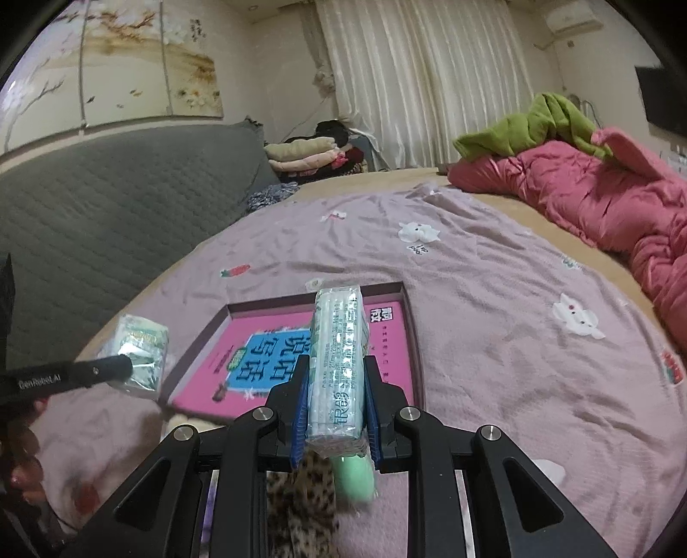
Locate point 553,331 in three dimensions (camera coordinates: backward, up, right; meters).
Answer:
(-0.252, -0.047, 0.271)

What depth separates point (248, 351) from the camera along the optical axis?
13.93 inches

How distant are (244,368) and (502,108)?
3219mm

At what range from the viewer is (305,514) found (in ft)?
0.393

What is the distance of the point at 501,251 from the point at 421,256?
167 mm

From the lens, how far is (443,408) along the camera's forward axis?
0.706ft

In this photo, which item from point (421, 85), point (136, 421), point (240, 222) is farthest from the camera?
point (421, 85)

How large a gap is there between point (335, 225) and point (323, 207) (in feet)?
0.770

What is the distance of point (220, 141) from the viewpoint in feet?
3.869

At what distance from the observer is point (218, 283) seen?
22.11 inches

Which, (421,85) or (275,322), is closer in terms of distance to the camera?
(275,322)

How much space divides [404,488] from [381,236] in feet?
1.693

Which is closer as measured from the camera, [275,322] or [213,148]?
[275,322]

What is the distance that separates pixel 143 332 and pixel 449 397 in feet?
0.964

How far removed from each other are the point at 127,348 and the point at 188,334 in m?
0.251

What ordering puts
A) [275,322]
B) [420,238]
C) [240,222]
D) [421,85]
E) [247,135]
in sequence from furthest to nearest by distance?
[421,85]
[247,135]
[240,222]
[420,238]
[275,322]

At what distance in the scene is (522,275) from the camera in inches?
14.12

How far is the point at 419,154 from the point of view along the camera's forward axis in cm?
241.8

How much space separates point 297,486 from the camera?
124 millimetres

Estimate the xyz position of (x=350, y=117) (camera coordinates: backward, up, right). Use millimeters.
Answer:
(-2295, 1812, 119)

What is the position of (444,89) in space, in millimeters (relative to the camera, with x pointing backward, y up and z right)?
(-1933, 2073, 1070)

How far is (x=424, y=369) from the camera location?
263 millimetres
